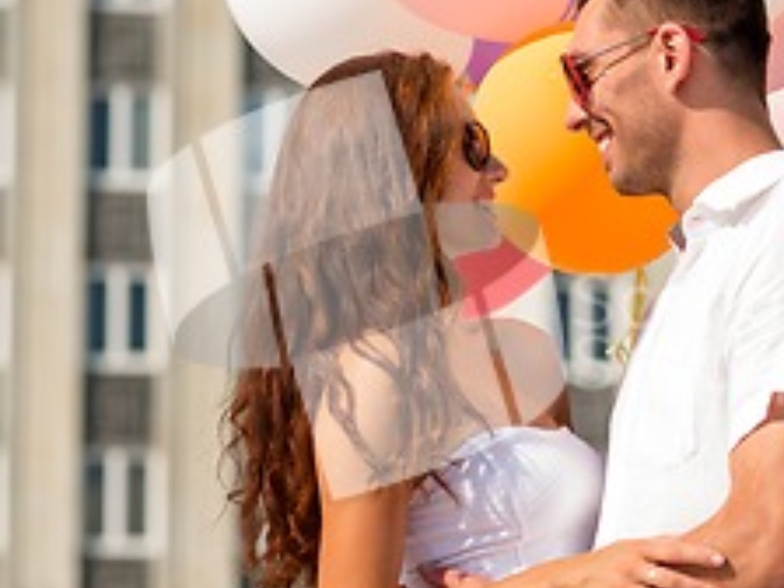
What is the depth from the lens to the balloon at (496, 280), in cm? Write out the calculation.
Edge pixels: (466, 299), (539, 257)
True size across the line of sight ≈ 13.1 cm
Size in the image = √((539 − 466)² + (299 − 257)²) = 84 px
Focal length ≈ 3020 px
Depth = focal length × true size / size in the image = 3020 × 13.1 / 84 = 471.0 cm
